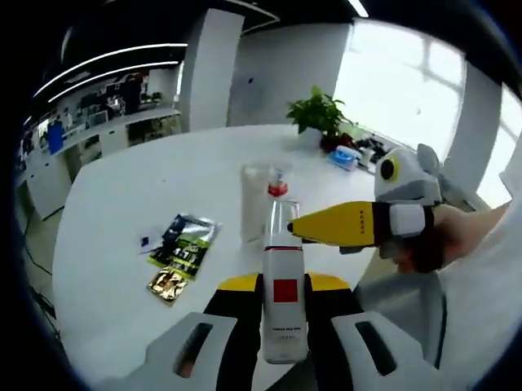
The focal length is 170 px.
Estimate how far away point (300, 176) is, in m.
0.65
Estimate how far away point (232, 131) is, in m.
1.07
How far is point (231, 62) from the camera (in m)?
2.01
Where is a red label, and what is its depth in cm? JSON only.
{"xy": [285, 288], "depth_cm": 9.9}
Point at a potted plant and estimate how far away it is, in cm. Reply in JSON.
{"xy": [318, 116], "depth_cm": 83.5}
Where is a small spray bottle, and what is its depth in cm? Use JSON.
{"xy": [285, 346], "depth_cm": 7.9}
